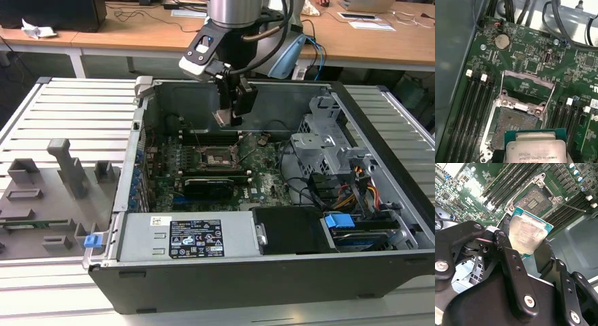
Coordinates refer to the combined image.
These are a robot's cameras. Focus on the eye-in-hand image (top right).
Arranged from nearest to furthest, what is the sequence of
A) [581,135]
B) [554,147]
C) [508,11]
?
[554,147]
[581,135]
[508,11]

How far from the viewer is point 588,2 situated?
217mm

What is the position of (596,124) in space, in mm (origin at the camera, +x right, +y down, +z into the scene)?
(107, 57, 292)

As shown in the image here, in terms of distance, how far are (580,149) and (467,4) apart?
9.04 inches

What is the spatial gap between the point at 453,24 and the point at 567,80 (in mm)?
162

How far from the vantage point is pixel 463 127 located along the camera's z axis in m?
0.30

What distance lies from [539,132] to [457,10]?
5.80 inches

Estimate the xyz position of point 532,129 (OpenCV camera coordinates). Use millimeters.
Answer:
(21, 63, 294)

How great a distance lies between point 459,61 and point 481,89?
0.05 meters

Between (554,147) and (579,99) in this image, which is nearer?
(554,147)

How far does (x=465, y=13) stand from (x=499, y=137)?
16.2cm

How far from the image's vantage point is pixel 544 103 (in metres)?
0.29

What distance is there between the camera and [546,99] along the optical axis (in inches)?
11.68

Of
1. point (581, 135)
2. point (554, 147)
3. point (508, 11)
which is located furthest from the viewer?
point (508, 11)

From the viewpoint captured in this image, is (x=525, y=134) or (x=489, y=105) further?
(x=489, y=105)

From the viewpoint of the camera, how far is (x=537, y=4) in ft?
1.04

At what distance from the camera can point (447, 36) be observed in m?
0.22

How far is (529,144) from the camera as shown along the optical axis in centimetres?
15.7

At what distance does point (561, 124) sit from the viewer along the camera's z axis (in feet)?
0.95

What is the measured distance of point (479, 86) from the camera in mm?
299

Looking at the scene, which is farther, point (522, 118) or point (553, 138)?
point (522, 118)

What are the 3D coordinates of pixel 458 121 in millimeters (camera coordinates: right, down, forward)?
(-78, 54, 300)

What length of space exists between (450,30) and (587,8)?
14.2 cm
